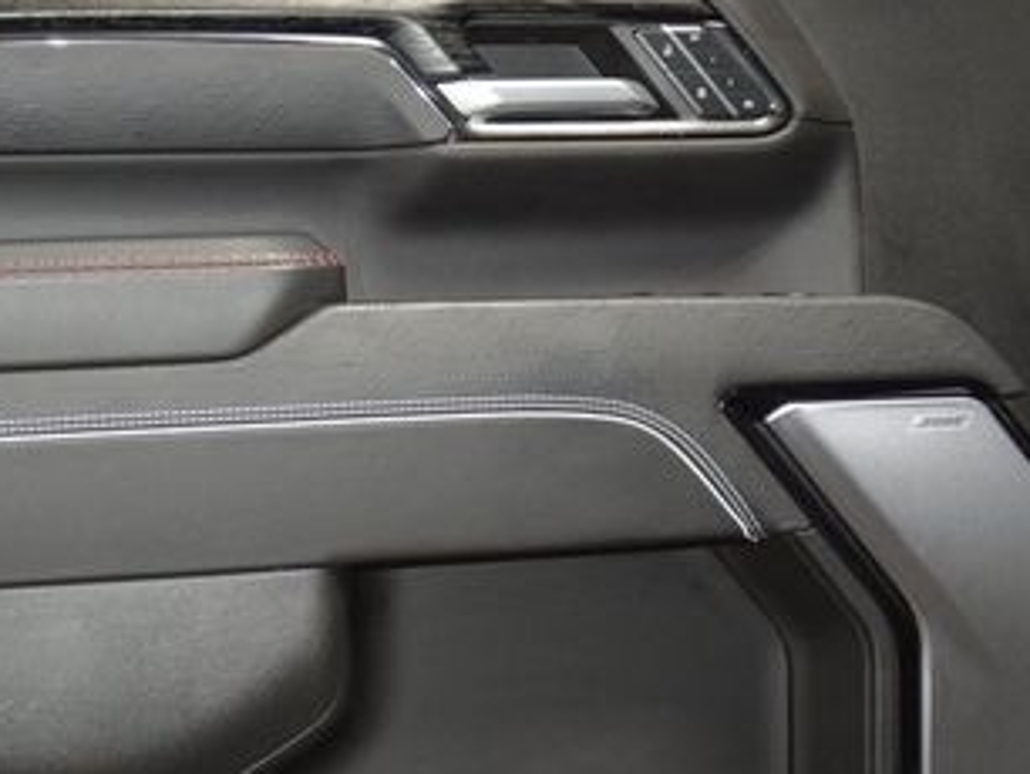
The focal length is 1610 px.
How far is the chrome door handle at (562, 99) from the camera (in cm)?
102.5
